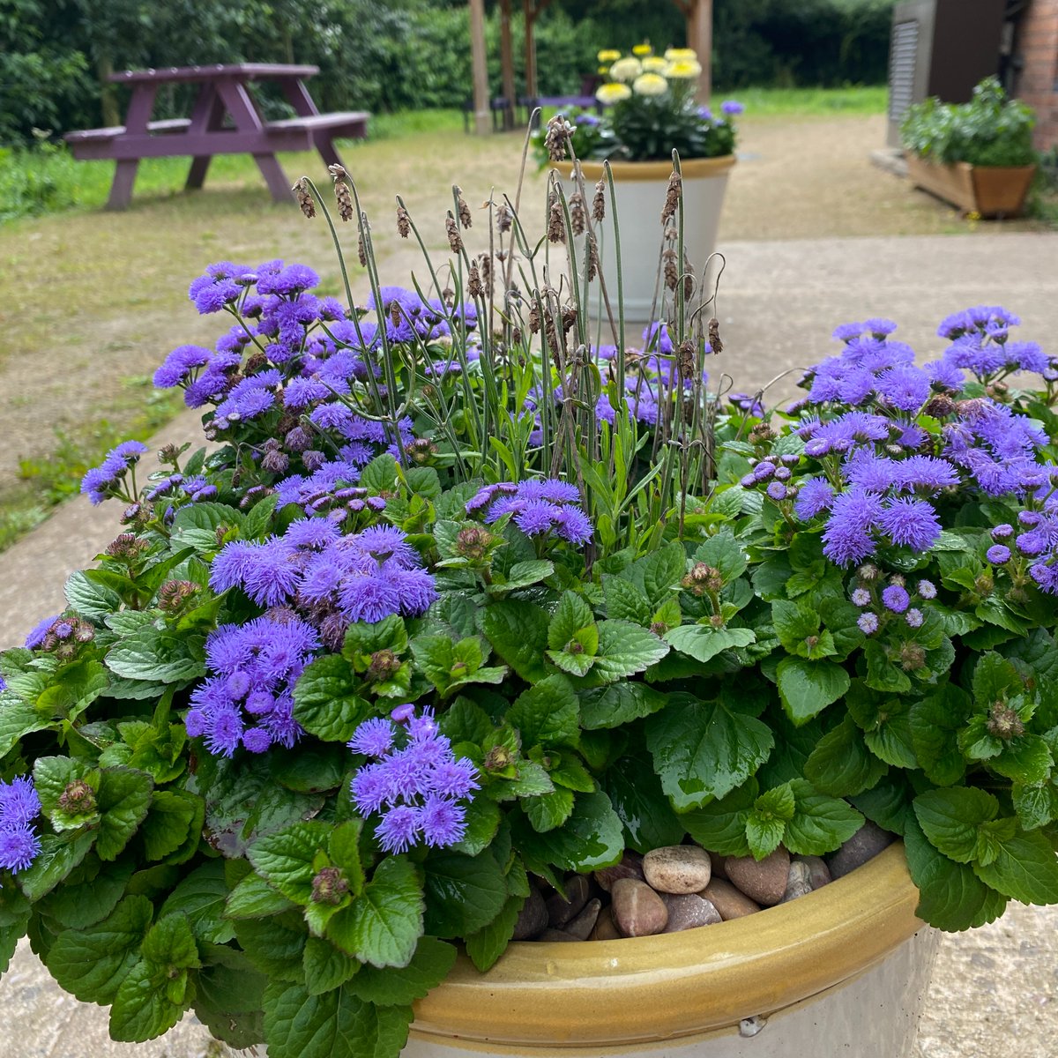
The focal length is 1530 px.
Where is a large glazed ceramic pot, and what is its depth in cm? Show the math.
Pixel: (646, 222)
Edge pixels: (592, 311), (695, 159)
Size in the image = sqrt((695 - 592)**2 + (311 - 159)**2) = 184 px
True size ~ 52.5 cm
Distance = focal length * true size / size in the image = 1530 * 52.5 / 184 = 436.5 cm
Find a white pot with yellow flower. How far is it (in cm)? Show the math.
Pixel: (647, 171)
Edge pixels: (647, 319), (651, 51)
Size in the image = sqrt((651 - 647)**2 + (319 - 51)**2) = 268 px
True size ~ 78.4 cm
Distance = focal length * true size / size in the image = 1530 * 78.4 / 268 = 447.6 cm
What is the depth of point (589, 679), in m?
2.211
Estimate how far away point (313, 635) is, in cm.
220.2
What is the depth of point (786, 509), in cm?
229.2
